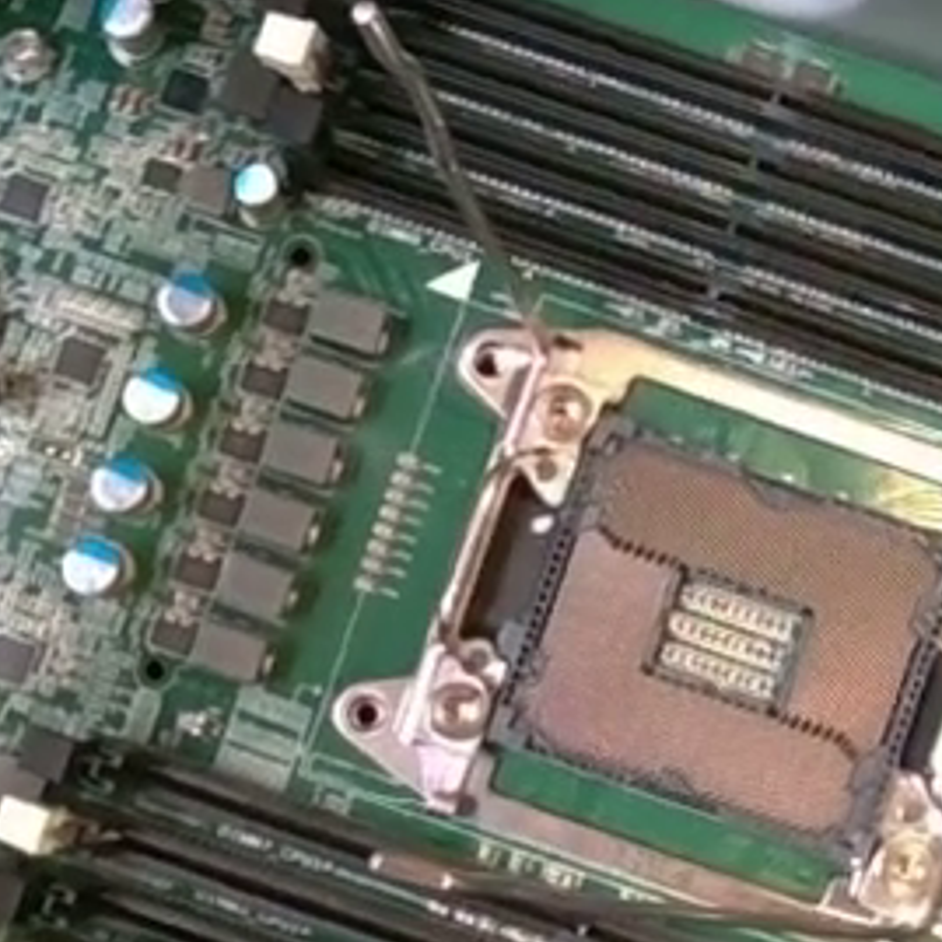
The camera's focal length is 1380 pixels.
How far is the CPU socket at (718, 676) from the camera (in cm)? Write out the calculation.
Real size: about 7.6 cm
Edges: (647, 885), (813, 402)
Size in pixels = sqrt((813 - 647)^2 + (885 - 402)^2) = 511 px
Depth = focal length * real size / size in pixels = 1380 * 7.6 / 511 = 20.5 cm
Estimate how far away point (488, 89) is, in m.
0.20
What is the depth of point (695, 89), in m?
0.20
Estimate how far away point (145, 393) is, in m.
0.20
